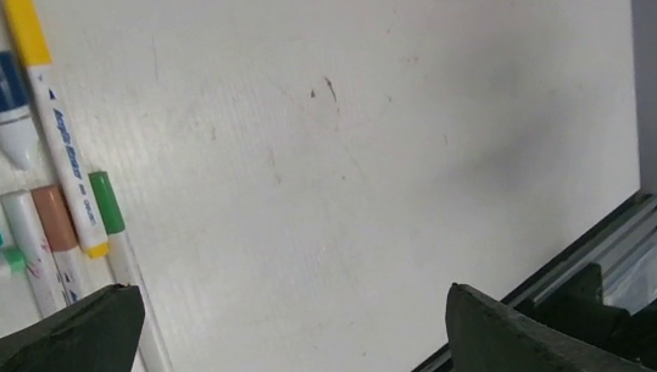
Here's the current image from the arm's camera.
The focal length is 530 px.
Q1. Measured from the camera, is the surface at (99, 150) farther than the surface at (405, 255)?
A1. nope

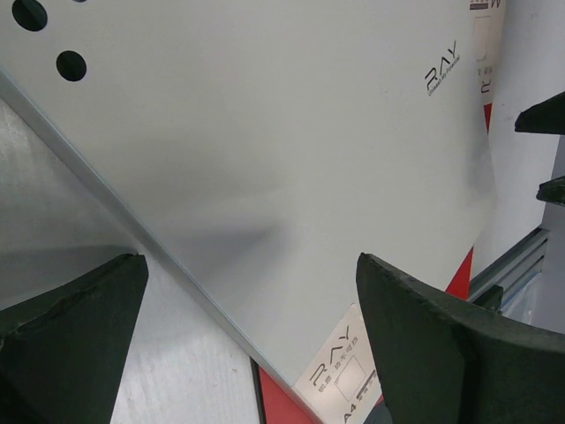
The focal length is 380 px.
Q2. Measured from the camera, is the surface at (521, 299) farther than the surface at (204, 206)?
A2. yep

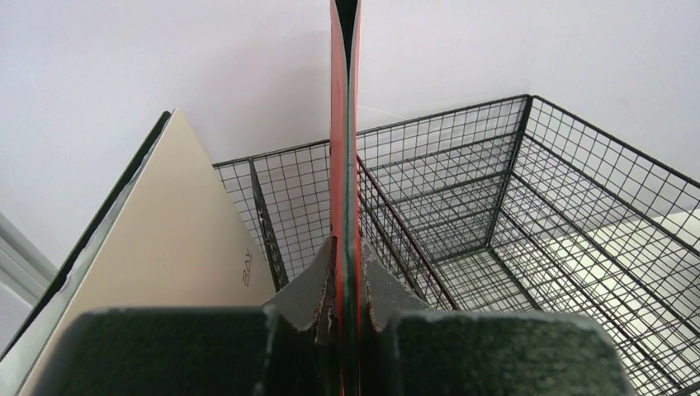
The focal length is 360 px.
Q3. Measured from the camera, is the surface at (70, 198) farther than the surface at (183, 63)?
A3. yep

